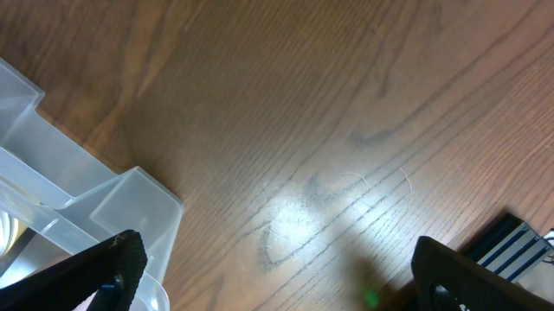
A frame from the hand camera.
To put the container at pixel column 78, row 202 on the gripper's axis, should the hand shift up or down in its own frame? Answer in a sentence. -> To aim directly at the container at pixel column 78, row 202, the end effector must shift, in its own frame, down.
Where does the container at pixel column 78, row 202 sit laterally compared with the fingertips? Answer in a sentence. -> The sideways correction needed to align the end effector with the container at pixel column 78, row 202 is 20.0 centimeters left.
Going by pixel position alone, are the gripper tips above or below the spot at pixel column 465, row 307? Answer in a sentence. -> In the photo, the gripper tips are above the spot at pixel column 465, row 307.
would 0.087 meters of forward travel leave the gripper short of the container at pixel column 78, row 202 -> Yep.
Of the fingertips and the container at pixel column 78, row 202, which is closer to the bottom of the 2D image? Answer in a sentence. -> The fingertips are closer to the bottom edge than the container at pixel column 78, row 202.
